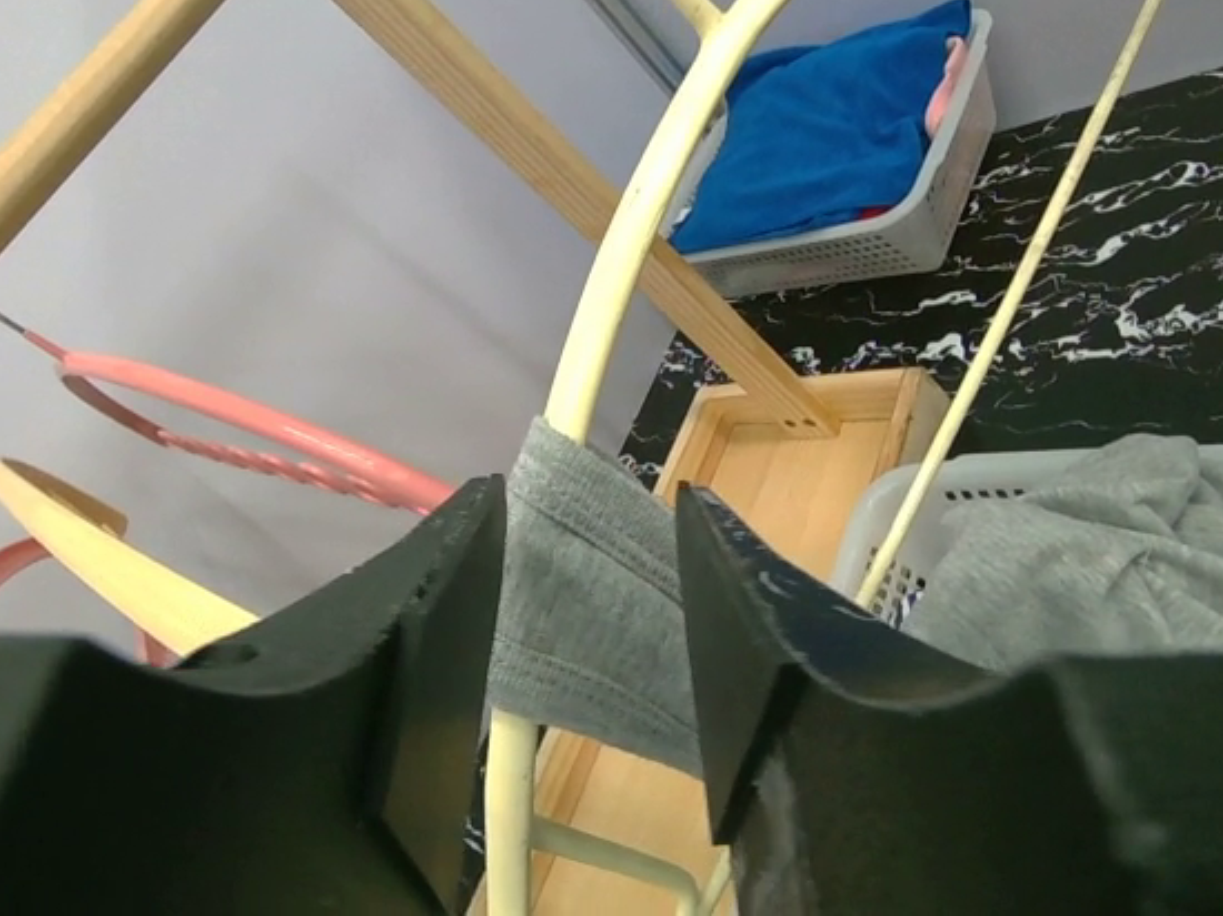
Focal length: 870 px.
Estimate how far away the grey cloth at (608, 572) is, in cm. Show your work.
Actual span ≈ 5.2 cm
Edges: (593, 734), (619, 466)
Span in the image = sqrt((619 - 593)^2 + (734 - 466)^2) = 269 px
Distance = focal length * actual span / span in the image = 870 * 5.2 / 269 = 16.8 cm
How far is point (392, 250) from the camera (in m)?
0.790
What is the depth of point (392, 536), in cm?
77.7
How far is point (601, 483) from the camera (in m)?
0.161
